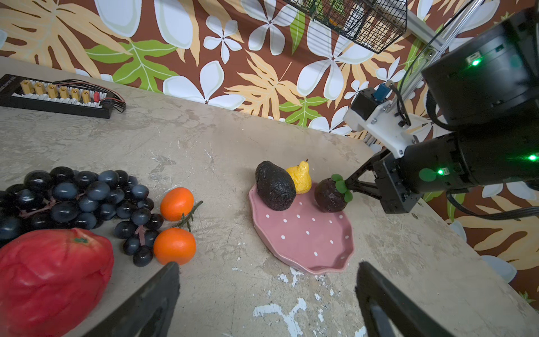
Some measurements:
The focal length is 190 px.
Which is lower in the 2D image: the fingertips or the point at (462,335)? The point at (462,335)
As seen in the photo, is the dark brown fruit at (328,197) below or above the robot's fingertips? Above
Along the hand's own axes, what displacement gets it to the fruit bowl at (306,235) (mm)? Right: 65 mm, down: 146 mm, forward: 168 mm
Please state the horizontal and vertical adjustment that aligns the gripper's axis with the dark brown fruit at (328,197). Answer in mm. Right: 111 mm, down: 109 mm
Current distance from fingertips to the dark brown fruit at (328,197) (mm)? 266 mm
